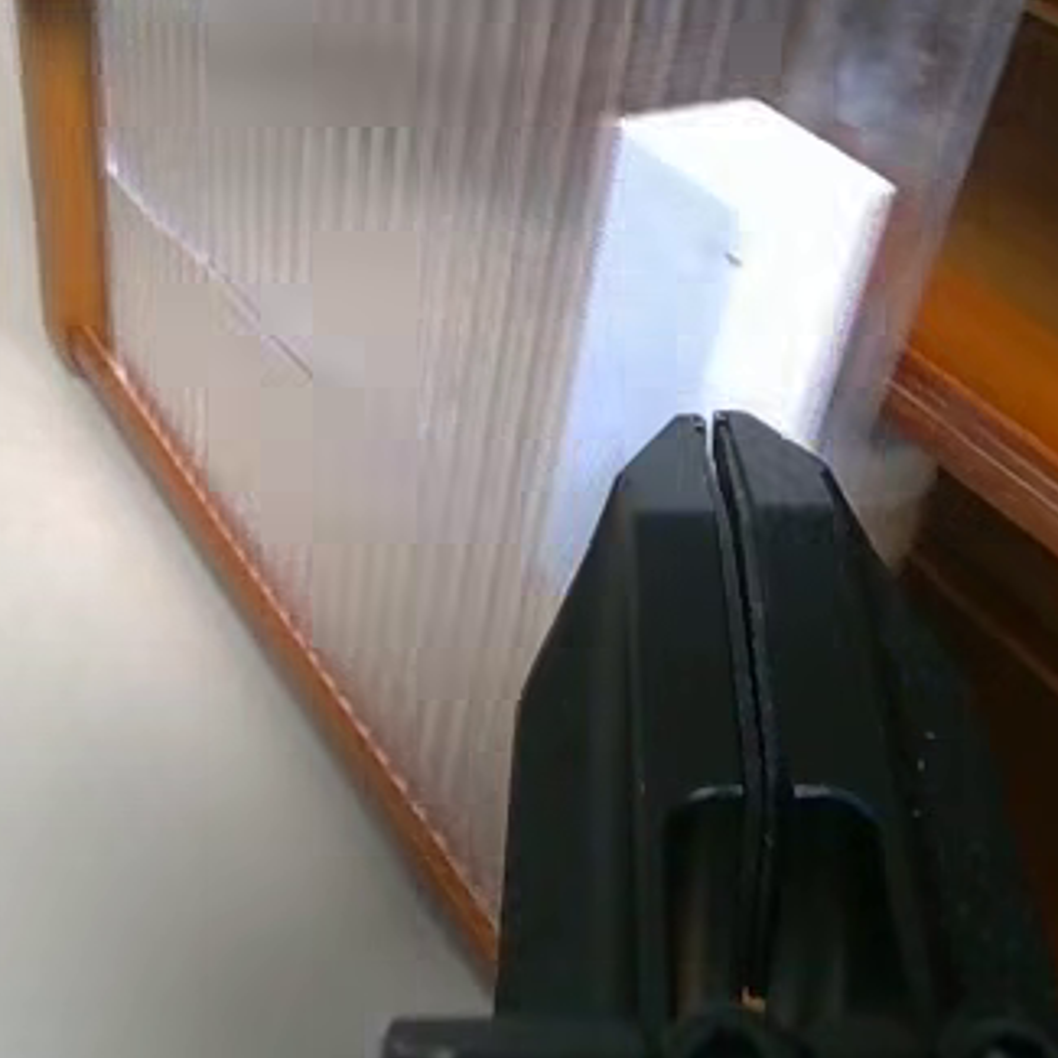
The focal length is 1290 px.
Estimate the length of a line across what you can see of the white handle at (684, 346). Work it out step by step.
Physical span ≈ 2.3 cm
Edge pixels: (583, 330), (833, 372)
Span in the image = √((833 - 583)² + (372 - 330)²) = 254 px
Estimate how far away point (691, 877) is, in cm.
6.9
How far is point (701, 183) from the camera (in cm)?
10.2
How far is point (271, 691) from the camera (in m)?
0.29
